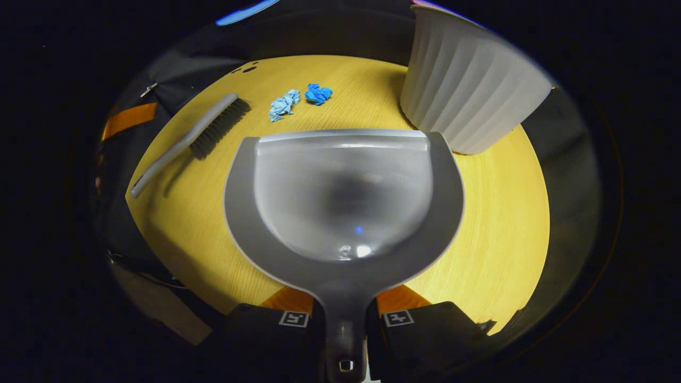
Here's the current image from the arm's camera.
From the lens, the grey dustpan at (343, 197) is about 0.16 meters away.
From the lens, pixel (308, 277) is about 0.11 meters away.
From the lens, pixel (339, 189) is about 0.16 meters away.
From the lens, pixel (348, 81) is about 0.28 meters away.
